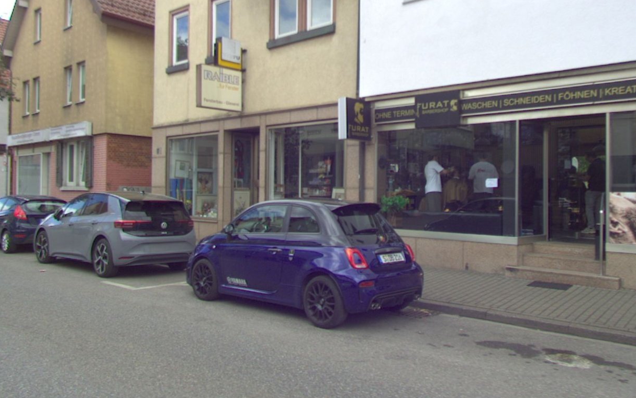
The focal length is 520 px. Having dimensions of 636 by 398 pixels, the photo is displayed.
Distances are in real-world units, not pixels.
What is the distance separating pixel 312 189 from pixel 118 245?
6.98 meters

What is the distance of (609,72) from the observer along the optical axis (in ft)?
25.4

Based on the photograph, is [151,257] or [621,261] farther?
[151,257]

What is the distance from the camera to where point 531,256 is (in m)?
8.71

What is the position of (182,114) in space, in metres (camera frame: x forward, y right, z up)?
(15.29, -3.97, 2.42)

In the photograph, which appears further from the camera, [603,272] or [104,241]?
[104,241]

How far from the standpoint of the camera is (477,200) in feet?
37.2

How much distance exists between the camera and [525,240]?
8926mm

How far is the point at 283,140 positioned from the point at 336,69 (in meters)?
3.01

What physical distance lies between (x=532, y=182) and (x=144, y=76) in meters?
14.0

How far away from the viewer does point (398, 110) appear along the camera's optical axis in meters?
10.1

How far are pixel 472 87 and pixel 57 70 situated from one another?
712 inches

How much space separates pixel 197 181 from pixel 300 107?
5420 mm

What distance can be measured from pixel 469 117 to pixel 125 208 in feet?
21.0

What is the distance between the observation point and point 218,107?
12.8 m

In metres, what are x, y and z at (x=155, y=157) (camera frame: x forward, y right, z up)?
(16.30, -5.06, 1.26)

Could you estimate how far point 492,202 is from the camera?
1139 cm

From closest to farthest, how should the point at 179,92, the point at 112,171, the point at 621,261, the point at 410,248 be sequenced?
the point at 410,248 → the point at 621,261 → the point at 179,92 → the point at 112,171

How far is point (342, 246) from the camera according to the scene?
5.98 m

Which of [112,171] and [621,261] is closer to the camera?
[621,261]

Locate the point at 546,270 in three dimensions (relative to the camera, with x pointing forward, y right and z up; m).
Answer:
(8.30, 3.63, -1.11)

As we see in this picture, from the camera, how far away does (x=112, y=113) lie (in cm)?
1848

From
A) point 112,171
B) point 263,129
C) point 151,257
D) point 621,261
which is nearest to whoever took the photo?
point 621,261
